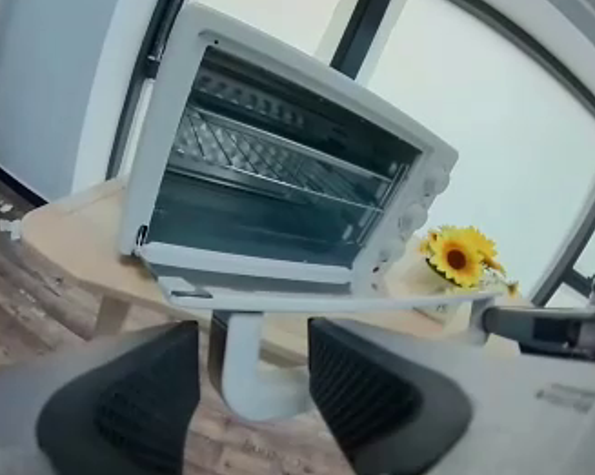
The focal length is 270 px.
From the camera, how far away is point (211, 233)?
0.336 meters

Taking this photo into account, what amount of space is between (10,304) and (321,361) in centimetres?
118.3

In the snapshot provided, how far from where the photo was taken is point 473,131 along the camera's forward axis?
1.114 metres

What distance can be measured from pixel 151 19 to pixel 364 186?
1253 millimetres

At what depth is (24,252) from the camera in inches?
33.46

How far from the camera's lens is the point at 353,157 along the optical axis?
13.20 inches

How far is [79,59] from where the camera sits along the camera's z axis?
73.0 centimetres

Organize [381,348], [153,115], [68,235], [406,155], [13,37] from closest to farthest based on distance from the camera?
[381,348] → [153,115] → [68,235] → [406,155] → [13,37]

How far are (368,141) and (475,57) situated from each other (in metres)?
1.160

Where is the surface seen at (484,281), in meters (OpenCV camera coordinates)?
(0.351, 0.092, 0.492)

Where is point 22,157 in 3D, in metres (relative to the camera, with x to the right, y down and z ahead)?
(-1.398, -0.348, 0.934)

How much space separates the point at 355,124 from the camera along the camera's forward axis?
1.005ft

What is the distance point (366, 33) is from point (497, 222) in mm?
1095

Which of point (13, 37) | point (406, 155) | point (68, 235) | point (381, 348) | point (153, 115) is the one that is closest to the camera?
point (381, 348)

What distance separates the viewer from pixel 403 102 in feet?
3.585

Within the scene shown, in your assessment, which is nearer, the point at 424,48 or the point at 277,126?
the point at 277,126

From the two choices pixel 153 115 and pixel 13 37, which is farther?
pixel 13 37

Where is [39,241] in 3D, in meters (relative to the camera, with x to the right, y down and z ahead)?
(-0.272, 0.018, 0.218)

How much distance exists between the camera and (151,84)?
1.038 metres

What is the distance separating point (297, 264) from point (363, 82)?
38.81 inches

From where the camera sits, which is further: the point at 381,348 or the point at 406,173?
the point at 406,173

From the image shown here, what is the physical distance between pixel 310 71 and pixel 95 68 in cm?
107.9

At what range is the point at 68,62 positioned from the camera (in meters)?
0.733
